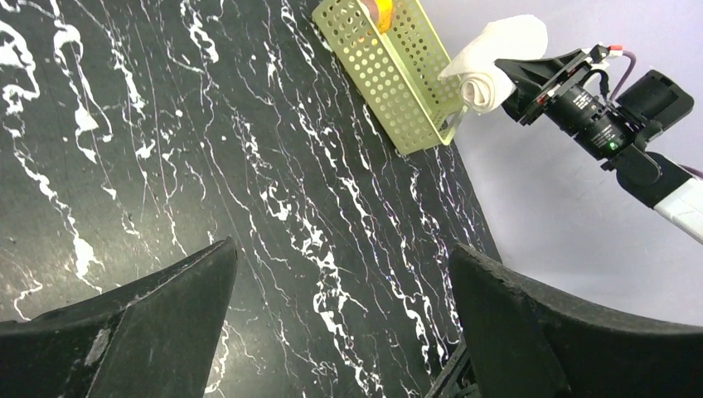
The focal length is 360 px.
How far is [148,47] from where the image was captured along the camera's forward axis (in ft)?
1.122

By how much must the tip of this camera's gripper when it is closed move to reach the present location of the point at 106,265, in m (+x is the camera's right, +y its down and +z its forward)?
(-0.180, 0.030, 0.122)

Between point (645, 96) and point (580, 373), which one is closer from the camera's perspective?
point (580, 373)

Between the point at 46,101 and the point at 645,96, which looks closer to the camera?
the point at 46,101

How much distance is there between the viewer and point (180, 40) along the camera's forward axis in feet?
1.211

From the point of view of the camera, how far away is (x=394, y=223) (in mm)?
553

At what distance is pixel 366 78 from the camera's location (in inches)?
21.87

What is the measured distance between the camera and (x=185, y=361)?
104mm

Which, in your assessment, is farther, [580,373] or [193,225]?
[193,225]

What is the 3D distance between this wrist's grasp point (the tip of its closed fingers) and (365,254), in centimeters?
34.3

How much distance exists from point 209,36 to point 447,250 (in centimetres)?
50.4

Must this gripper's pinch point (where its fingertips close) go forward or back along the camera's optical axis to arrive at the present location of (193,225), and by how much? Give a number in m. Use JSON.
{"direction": "forward", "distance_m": 0.179}

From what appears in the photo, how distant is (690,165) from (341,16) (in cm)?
65.0

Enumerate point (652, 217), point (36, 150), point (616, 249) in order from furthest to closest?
point (616, 249), point (652, 217), point (36, 150)

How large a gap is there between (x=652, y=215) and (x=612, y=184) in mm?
87

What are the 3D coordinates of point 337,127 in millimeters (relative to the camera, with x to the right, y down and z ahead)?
(-10, -108, 518)

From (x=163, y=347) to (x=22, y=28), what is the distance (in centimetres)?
32.0

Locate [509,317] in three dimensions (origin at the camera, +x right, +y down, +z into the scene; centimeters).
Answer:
(4.2, 3.0, 9.2)

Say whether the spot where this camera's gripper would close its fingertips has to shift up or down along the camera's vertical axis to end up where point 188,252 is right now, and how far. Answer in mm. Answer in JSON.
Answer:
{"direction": "down", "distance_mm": 26}

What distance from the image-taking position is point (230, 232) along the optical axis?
35.3 cm

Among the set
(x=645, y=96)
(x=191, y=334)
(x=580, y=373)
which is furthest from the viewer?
(x=645, y=96)

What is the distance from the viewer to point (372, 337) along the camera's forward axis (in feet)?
1.497

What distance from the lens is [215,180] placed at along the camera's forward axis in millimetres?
356

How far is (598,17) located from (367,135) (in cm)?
48.8

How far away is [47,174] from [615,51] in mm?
712

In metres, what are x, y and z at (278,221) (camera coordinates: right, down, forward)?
(-0.074, 0.021, 0.398)

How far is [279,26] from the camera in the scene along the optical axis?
0.485 meters
